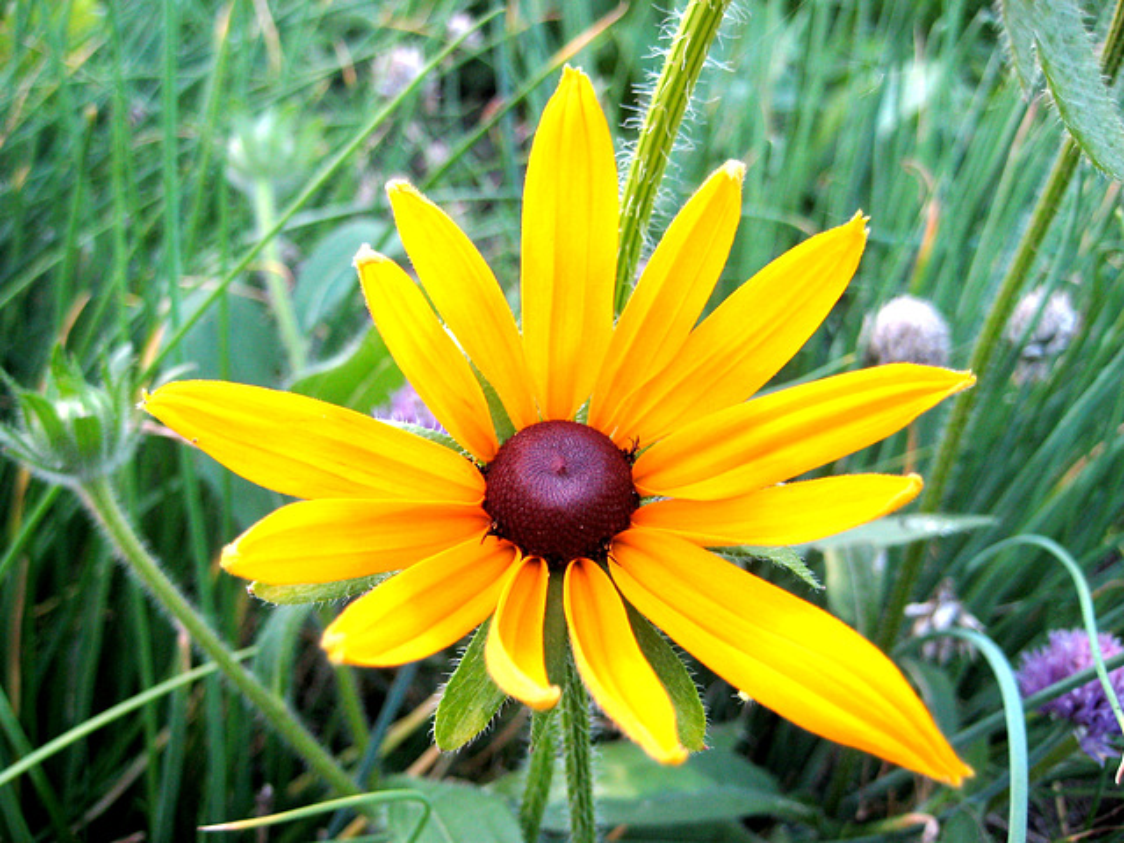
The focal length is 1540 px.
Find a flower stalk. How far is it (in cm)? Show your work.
Location: (206, 636)
Edge pixels: (79, 485), (346, 794)
Span in pixels = √((346 - 79)² + (794 - 485)²) = 408 px
Actual span ≈ 5.5 cm
Depth = focal length × actual span / span in pixels = 1540 × 5.5 / 408 = 20.8 cm
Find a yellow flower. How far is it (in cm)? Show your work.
Location: (589, 469)
Edge pixels: (167, 385), (912, 497)
Span in pixels = √((912 - 167)² + (497 - 385)²) = 753 px
Actual span ≈ 8.5 cm
Depth = focal length × actual span / span in pixels = 1540 × 8.5 / 753 = 17.4 cm
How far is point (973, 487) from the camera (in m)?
0.29
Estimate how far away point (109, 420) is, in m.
0.20
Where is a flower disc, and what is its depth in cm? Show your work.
Location: (559, 490)
Edge pixels: (487, 485), (638, 497)
Span in pixels = √((638 - 487)² + (497 - 485)²) = 151 px
Actual span ≈ 1.8 cm
Depth = focal length × actual span / span in pixels = 1540 × 1.8 / 151 = 18.4 cm
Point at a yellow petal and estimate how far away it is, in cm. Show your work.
Location: (782, 652)
Edge pixels: (613, 543), (968, 771)
Span in pixels = √((968 - 613)² + (771 - 543)²) = 422 px
Actual span ≈ 4.4 cm
Depth = focal length × actual span / span in pixels = 1540 × 4.4 / 422 = 16.1 cm
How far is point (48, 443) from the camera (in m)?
0.20
